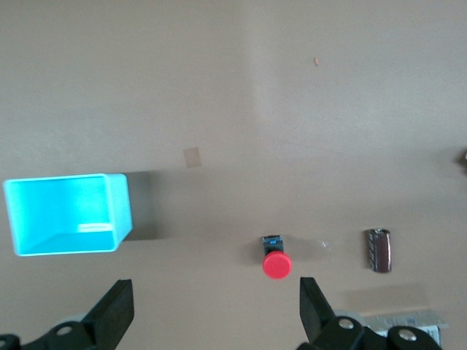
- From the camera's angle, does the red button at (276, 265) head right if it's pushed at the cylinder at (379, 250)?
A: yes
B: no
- A
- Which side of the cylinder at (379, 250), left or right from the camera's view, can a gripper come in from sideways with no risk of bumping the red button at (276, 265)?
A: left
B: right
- B
